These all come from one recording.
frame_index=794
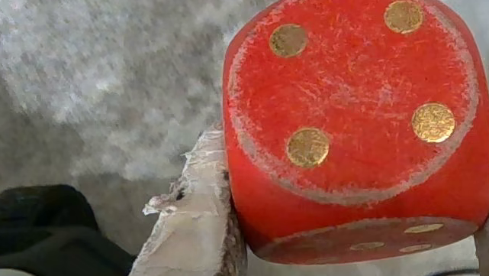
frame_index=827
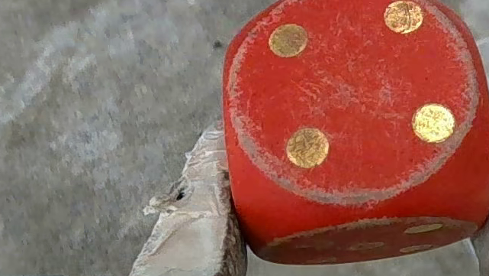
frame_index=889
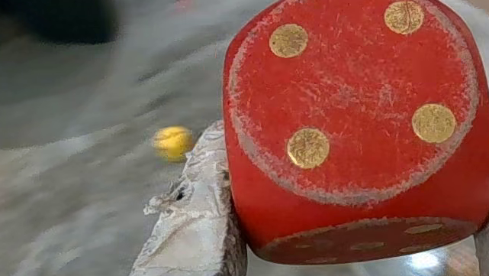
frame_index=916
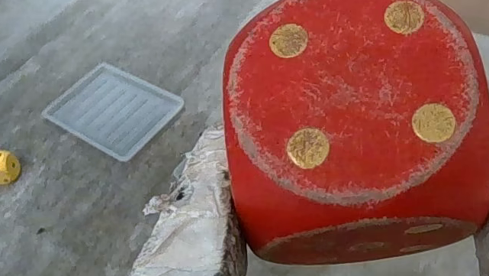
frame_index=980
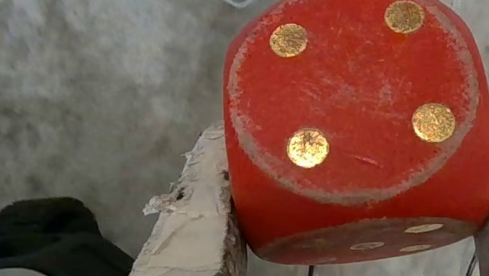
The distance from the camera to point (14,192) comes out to 0.624 m.
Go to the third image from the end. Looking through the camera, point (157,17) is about 1.276 m away.
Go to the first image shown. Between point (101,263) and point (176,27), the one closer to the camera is point (101,263).
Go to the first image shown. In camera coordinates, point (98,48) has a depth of 0.559 m.
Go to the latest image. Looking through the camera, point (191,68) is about 0.562 m away.
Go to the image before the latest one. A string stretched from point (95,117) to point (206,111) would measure 0.239 m.
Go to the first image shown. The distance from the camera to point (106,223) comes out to 0.596 m.
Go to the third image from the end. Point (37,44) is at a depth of 1.302 m.
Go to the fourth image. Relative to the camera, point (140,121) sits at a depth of 1.050 m.
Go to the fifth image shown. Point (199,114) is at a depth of 0.566 m.
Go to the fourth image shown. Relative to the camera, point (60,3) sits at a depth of 1.419 m.
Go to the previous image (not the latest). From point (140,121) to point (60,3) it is 0.565 m.
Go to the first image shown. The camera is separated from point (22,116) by 0.592 m.
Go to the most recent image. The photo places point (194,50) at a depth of 0.559 m.
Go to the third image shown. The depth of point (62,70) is 1.215 m.
